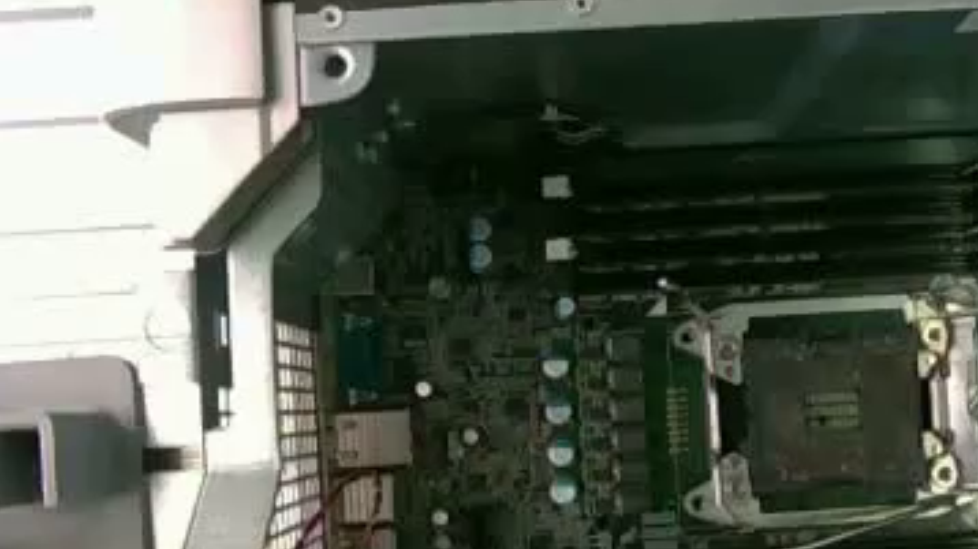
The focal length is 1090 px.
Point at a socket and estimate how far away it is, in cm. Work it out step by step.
Location: (820, 421)
Edges: (827, 318), (838, 506)
Apparent size = sqrt((838 - 827)**2 + (506 - 318)**2) = 188 px
True size ~ 6.3 cm
Depth = focal length * true size / apparent size = 1090 * 6.3 / 188 = 36.5 cm
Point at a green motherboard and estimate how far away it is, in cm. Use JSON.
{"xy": [520, 525], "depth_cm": 36.1}
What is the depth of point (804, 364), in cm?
36.2
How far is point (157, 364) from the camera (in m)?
0.380
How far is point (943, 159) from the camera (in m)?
0.366
